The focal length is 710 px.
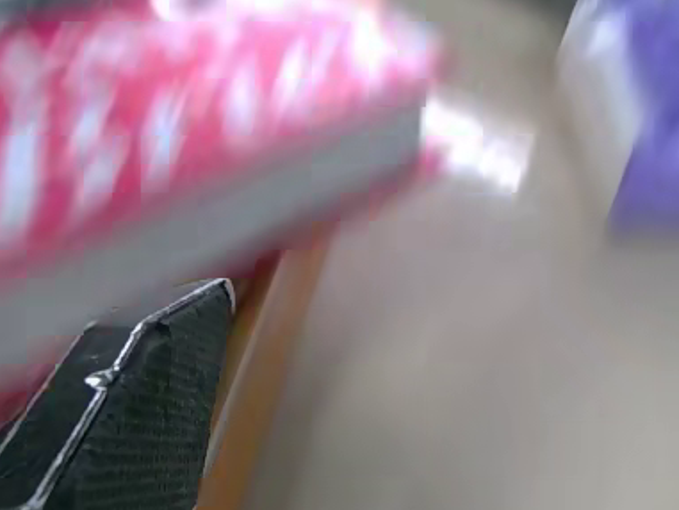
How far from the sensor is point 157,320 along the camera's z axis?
8.1cm

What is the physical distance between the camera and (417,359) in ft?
0.681

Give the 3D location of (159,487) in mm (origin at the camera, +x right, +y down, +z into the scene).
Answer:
(-18, 24, 75)

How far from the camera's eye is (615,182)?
25.5 centimetres

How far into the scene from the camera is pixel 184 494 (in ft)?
0.267

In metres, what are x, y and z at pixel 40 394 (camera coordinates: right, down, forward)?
(-0.028, 0.013, 0.070)

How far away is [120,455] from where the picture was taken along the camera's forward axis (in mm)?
70

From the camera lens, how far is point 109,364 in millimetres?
72

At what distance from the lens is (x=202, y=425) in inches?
3.56

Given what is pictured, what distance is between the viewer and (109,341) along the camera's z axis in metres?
0.076

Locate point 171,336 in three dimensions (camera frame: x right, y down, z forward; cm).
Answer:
(-1.8, 0.9, 8.1)

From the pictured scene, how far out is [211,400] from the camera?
0.095 m
